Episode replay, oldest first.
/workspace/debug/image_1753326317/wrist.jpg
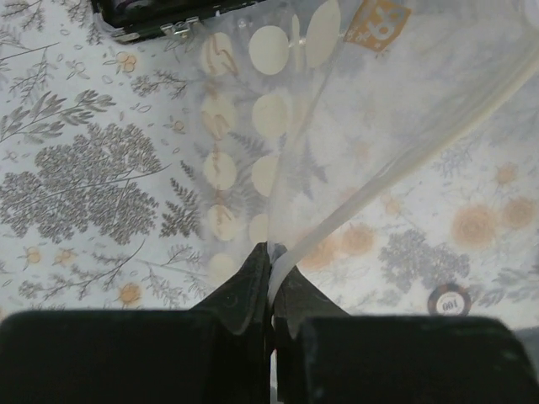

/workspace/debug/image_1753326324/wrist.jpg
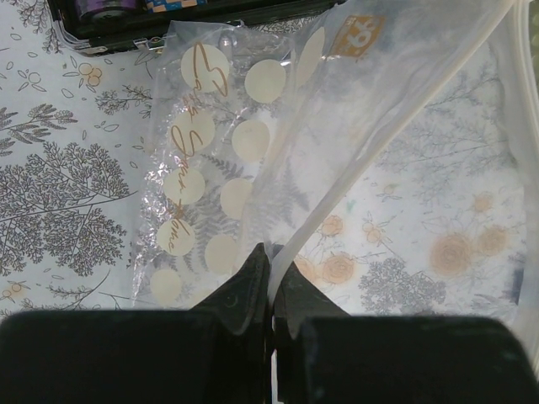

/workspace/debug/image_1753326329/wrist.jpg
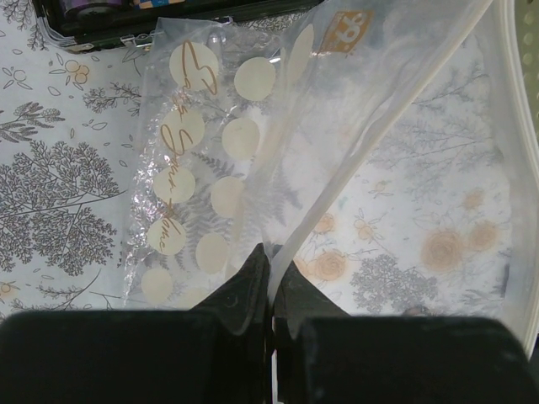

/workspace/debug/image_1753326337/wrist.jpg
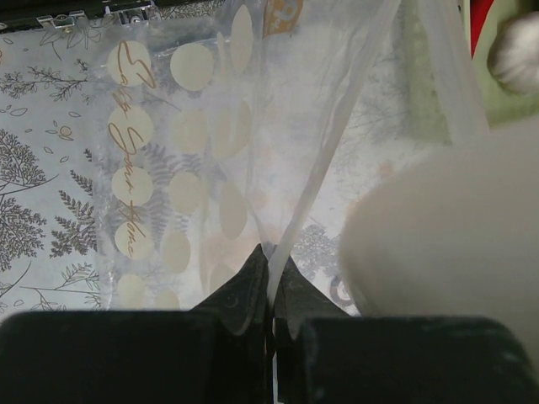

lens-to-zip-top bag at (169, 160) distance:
12 in
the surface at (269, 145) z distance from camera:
13 in
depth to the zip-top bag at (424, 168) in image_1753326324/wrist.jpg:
12 in
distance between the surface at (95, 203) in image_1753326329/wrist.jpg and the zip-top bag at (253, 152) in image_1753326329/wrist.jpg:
5 in
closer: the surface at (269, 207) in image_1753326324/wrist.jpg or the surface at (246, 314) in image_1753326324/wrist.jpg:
The surface at (246, 314) in image_1753326324/wrist.jpg
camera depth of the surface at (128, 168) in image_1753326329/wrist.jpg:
11 in
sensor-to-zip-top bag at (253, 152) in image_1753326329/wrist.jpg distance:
11 in
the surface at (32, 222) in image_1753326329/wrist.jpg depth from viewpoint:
11 in
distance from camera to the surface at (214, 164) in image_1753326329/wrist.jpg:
11 in
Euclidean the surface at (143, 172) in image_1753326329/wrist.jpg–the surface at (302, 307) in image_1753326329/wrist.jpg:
9 in
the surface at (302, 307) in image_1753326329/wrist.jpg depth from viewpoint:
3 in
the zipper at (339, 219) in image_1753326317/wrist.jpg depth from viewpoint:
13 in
